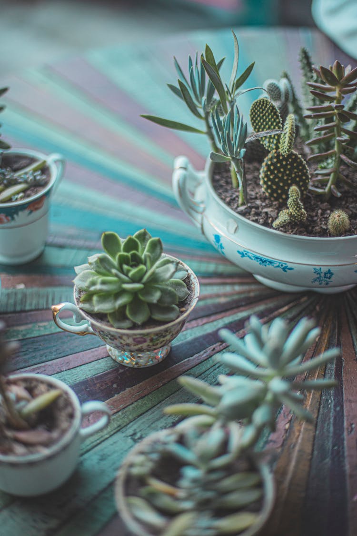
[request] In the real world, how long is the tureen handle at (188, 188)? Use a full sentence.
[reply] The longest visible dimension of the tureen handle at (188, 188) is 62 mm.
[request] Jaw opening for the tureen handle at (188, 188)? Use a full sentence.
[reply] The breadth of the tureen handle at (188, 188) is about 25 mm.
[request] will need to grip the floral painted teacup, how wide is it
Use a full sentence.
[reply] The span of the floral painted teacup from edge to edge is 88 mm.
